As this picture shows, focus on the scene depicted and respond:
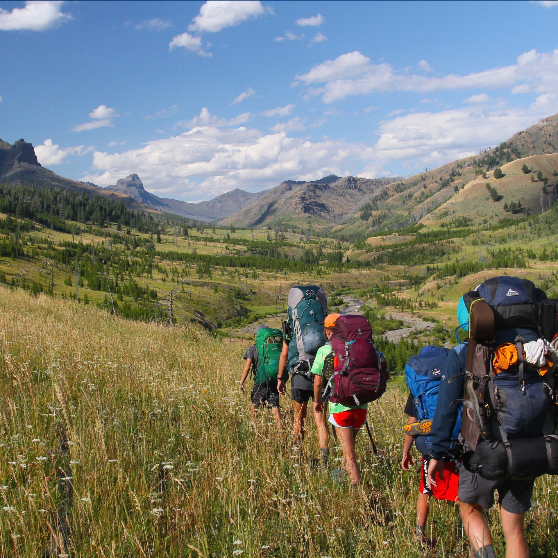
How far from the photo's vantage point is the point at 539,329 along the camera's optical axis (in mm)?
2986

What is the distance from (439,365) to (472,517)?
1.24 m

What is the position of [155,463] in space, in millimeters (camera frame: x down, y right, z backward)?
(1742, -1162, -3830)

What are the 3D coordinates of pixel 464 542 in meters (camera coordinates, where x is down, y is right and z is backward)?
(2.37, 1.67, -3.66)

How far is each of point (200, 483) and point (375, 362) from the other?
7.02 feet

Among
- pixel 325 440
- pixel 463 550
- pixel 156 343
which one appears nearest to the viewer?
pixel 463 550

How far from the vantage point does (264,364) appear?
661 centimetres

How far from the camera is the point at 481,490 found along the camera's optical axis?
304cm

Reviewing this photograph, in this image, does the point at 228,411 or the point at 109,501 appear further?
the point at 228,411

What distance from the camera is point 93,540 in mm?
2764

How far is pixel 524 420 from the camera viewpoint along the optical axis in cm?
280

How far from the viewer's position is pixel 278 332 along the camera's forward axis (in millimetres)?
6844

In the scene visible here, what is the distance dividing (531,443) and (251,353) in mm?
4613

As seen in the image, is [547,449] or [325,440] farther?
[325,440]

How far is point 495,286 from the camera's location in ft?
10.0

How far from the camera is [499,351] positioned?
2.92 metres

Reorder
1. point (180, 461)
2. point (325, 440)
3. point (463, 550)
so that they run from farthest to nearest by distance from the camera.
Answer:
point (325, 440), point (180, 461), point (463, 550)

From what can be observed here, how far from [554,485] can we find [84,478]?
5004mm

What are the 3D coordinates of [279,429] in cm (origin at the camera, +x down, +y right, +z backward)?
(193, 1, -523)

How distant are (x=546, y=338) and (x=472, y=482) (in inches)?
48.1

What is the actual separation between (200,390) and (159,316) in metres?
32.4

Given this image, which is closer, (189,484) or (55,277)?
(189,484)

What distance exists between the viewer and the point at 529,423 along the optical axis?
281 centimetres
